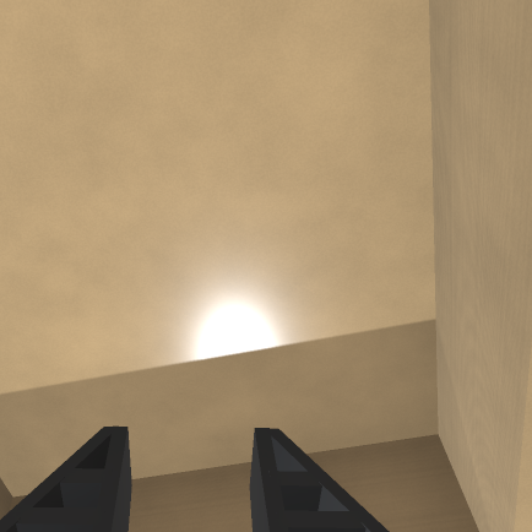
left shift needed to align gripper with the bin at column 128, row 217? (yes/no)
Yes.
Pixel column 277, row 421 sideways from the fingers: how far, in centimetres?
Right 4.4 centimetres.
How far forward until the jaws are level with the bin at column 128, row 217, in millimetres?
144 millimetres.
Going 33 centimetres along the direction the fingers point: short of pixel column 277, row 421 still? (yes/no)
No.
